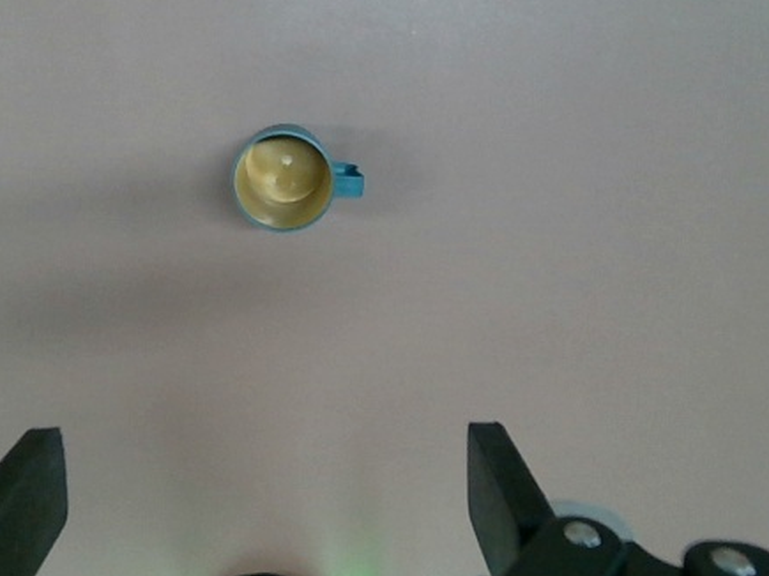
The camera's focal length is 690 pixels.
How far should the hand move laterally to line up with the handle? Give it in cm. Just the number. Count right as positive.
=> 4.7
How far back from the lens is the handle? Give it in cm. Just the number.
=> 60.1
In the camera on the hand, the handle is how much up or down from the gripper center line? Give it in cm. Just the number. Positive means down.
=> -1.5
